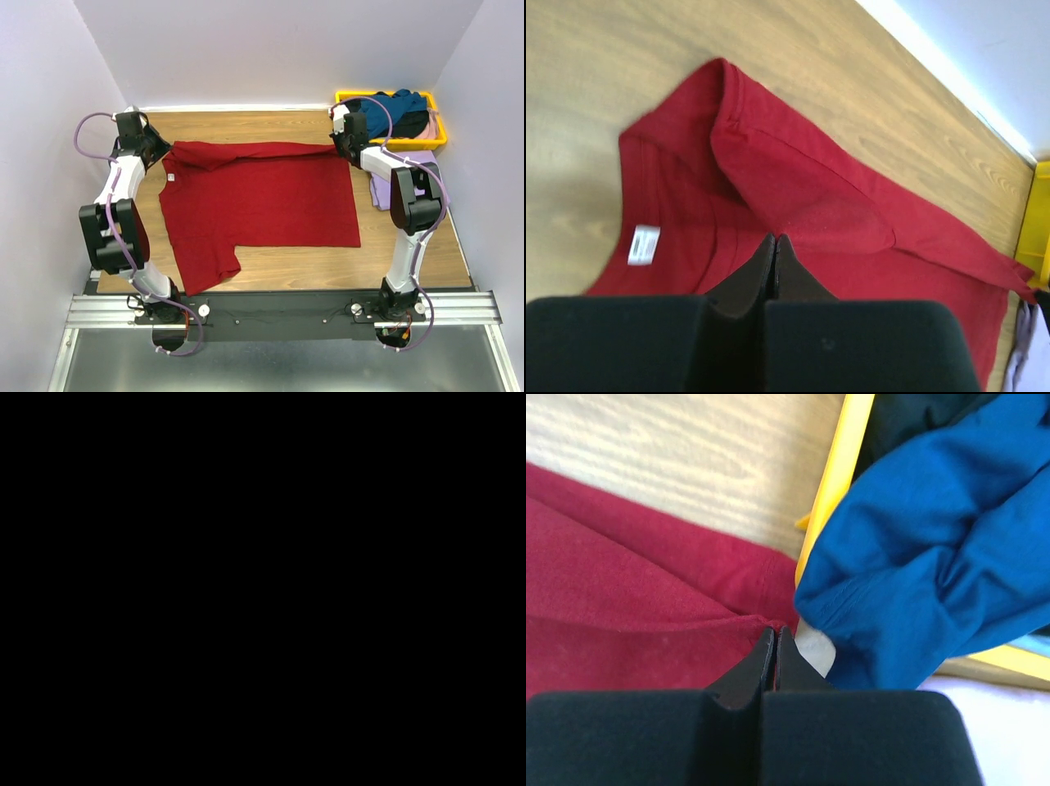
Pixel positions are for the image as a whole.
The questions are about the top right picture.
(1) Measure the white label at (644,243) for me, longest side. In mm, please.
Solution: Approximately 32 mm.
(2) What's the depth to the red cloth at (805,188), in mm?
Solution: Looks like 301 mm.
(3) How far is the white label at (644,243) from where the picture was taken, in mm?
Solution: 248 mm from the camera.
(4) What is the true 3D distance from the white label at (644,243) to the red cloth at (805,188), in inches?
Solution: Roughly 5.7 in.
